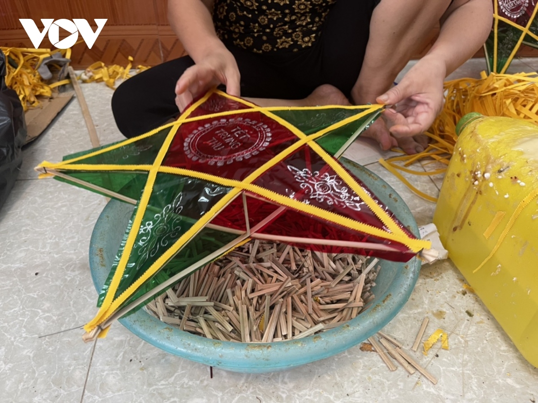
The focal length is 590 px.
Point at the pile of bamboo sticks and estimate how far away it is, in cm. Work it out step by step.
Pixel: (268, 294)
Edges: (147, 309), (373, 281)
Apparent size = sqrt((373 - 147)^2 + (309 - 281)^2) = 228 px
Actual size: about 34.1 cm
Distance from the camera = focal length * actual size / apparent size = 590 * 34.1 / 228 = 88.2 cm
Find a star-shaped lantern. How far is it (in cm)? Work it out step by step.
Pixel: (232, 192)
Edges: (41, 176), (356, 179)
Apparent size = sqrt((356 - 41)^2 + (179 - 176)^2) = 315 px
Actual size: about 40.2 cm
Distance from the camera = focal length * actual size / apparent size = 590 * 40.2 / 315 = 75.3 cm
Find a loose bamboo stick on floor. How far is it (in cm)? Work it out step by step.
Pixel: (419, 334)
Edges: (412, 350), (427, 316)
Apparent size = sqrt((427 - 412)^2 + (350 - 316)^2) = 37 px
Actual size: about 5.6 cm
Distance from the camera = focal length * actual size / apparent size = 590 * 5.6 / 37 = 89.3 cm
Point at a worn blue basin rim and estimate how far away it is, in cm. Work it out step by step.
Pixel: (269, 352)
Edges: (97, 290), (412, 290)
Apparent size = 412 - 97 = 315 px
Actual size: about 39.5 cm
Distance from the camera = focal length * actual size / apparent size = 590 * 39.5 / 315 = 74.0 cm
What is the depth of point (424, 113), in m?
0.91
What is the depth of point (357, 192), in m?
0.73
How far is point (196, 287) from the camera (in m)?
0.90
